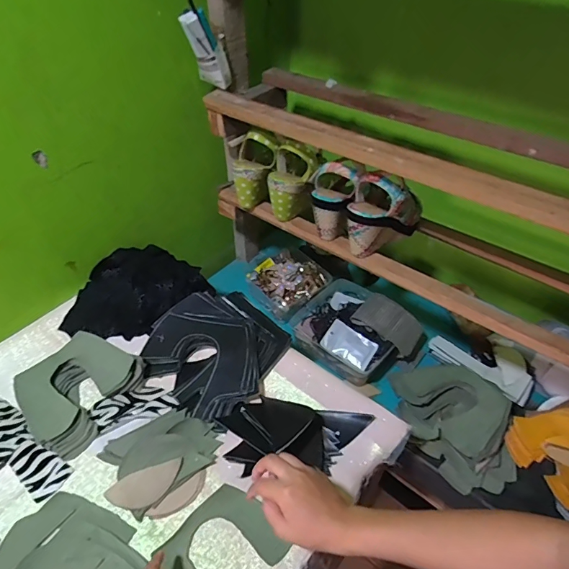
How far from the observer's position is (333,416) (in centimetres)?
61.2

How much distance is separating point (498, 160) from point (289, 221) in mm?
394

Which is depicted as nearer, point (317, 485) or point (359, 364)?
point (317, 485)

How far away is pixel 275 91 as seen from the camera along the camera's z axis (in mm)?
856

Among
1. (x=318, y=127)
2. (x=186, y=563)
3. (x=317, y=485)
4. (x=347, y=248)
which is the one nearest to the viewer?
(x=317, y=485)

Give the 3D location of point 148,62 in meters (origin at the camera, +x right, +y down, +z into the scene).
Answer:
(-0.238, -0.387, 0.718)

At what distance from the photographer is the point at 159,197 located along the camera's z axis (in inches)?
34.52

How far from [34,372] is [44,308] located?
14.8cm

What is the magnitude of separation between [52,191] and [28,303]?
0.685 feet

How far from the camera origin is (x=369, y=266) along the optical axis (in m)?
0.711

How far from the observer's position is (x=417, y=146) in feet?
2.917

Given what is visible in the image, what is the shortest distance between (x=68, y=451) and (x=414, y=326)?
640mm

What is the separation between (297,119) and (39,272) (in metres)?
0.518

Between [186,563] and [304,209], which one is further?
[304,209]

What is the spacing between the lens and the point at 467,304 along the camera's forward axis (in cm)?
62.9

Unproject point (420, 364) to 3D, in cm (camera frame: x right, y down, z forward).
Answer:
(28.5, 16.8, 85.9)

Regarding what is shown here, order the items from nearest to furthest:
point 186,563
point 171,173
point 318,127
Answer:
point 186,563
point 318,127
point 171,173

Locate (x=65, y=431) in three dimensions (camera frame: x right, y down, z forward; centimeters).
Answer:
(-31.5, 21.2, 59.3)

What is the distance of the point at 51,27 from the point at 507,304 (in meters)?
1.016

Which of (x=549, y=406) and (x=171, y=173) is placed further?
(x=171, y=173)

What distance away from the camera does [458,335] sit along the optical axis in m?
0.923

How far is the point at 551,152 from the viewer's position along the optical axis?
57.7 cm

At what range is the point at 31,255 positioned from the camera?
0.702 meters
